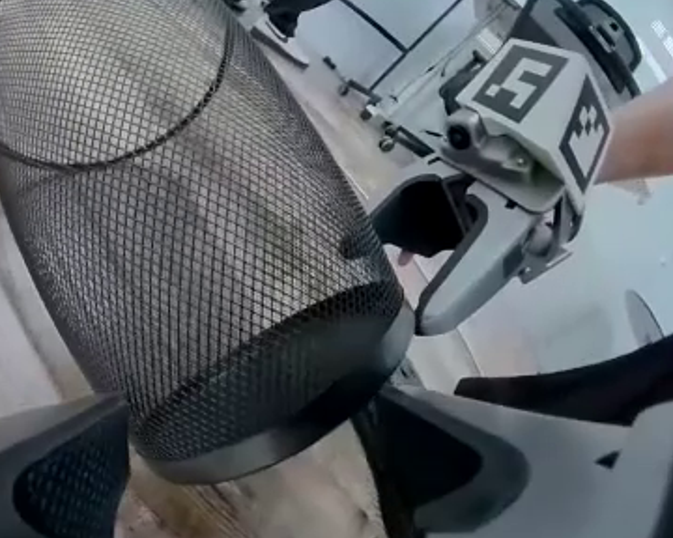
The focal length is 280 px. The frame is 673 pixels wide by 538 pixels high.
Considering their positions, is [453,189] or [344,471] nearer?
[453,189]

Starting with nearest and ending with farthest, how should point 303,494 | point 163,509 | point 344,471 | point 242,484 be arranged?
point 163,509 < point 242,484 < point 303,494 < point 344,471

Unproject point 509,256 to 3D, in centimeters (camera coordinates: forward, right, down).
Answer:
(15.6, 9.8, -0.6)

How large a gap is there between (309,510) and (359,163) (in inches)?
34.45

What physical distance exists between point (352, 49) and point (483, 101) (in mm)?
2028

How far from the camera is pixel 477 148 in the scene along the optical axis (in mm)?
182

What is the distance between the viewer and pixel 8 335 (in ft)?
0.372

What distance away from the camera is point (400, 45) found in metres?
1.342

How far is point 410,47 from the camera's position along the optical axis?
133.2 cm

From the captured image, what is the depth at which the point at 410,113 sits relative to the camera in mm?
1473

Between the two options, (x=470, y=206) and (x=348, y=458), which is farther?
(x=348, y=458)

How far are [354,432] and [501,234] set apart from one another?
0.968 feet

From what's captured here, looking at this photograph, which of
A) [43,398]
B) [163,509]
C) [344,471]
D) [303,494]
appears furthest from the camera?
[344,471]

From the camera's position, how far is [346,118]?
1.125m

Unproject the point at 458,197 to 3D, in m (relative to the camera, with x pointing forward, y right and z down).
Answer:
(0.211, 0.093, -0.052)

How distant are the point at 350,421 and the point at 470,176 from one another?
0.992 feet

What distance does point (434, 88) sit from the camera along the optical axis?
4.237 feet

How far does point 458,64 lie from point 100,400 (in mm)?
1619

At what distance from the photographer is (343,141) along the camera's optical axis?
89.2 cm

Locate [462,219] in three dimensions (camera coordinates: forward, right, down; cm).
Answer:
(21.4, 9.6, -3.6)

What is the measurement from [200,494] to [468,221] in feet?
0.983

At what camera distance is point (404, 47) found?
134.4cm

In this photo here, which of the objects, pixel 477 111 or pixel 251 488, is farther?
pixel 251 488
